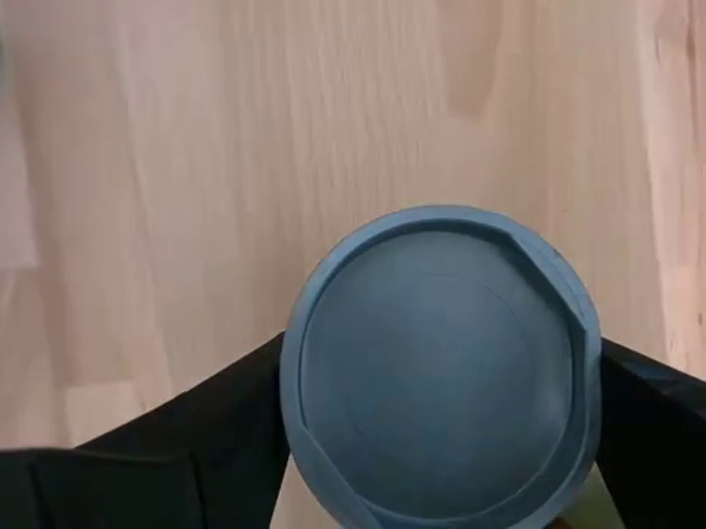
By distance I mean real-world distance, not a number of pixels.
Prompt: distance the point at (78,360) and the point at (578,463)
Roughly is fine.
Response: ~322 mm.

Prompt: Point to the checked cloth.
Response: There isn't a checked cloth in this view.

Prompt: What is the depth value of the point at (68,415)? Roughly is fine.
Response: ~325 mm.

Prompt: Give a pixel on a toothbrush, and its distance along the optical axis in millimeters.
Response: I can't see the toothbrush here.

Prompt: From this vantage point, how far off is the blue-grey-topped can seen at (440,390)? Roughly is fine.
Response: ~100 mm.

